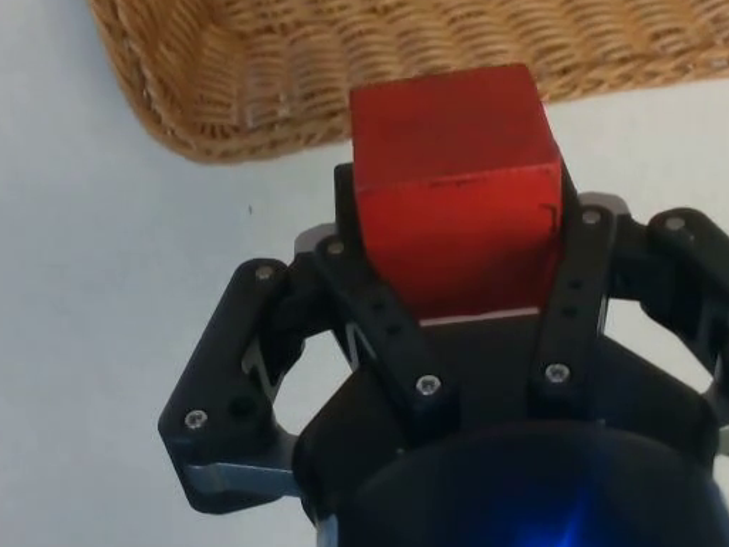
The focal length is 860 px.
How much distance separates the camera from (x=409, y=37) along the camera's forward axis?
0.377m

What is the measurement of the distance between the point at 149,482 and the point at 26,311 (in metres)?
0.181

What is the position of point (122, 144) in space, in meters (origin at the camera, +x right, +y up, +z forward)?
(-0.121, 0.065, 0.436)

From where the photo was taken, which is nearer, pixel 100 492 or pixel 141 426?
pixel 141 426

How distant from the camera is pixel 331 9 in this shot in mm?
382

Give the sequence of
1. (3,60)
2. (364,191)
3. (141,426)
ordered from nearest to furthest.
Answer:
(364,191) < (3,60) < (141,426)

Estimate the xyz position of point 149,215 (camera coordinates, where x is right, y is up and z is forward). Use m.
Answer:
(-0.116, 0.031, 0.466)

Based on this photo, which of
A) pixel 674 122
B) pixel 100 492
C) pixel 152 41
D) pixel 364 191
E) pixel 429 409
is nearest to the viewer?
pixel 429 409

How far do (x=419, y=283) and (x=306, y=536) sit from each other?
55.2 centimetres

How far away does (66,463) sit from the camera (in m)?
0.599

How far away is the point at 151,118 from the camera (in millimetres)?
350

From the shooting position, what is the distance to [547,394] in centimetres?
13.3

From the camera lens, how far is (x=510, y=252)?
0.180 metres

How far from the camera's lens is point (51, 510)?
0.632 m

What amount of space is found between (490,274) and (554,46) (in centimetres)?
21.4

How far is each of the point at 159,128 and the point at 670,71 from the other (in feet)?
0.687

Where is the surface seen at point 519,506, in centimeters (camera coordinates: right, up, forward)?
(2.0, -3.0, 11.1)

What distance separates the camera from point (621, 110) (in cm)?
45.3

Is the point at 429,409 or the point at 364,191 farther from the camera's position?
the point at 364,191

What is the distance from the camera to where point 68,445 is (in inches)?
23.04

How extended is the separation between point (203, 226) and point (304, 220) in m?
0.055

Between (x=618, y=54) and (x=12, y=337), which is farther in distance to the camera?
(x=12, y=337)

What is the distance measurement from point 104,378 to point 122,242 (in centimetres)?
11.4
